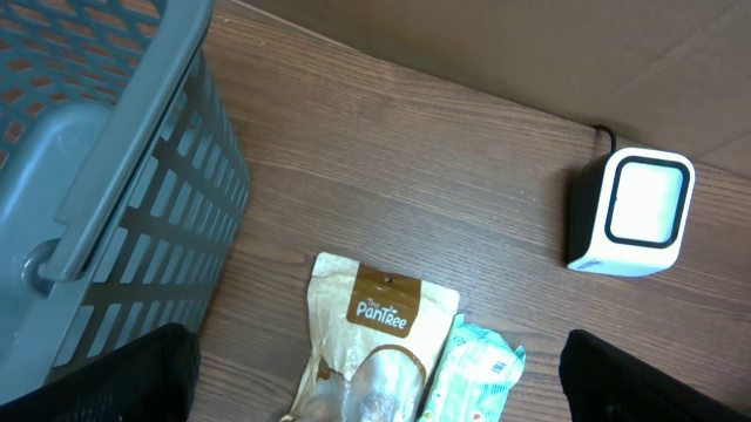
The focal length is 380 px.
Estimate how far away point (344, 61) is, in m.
0.47
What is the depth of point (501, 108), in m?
0.46
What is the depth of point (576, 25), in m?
0.34
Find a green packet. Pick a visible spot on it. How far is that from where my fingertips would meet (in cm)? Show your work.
Where the fingertips would meet: at (373, 346), depth ~ 9.5 cm
Green packet: at (481, 367), depth ~ 37.3 cm
Ahead = object depth - fingertip depth = 37.3 - 9.5 = 27.8 cm
Right of the fingertips ~ 10.4 cm
Down from the fingertips ~ 11.9 cm
Distance = sqrt(ahead**2 + right**2 + down**2) = sqrt(27.8**2 + 10.4**2 + 11.9**2) = 32.0 cm
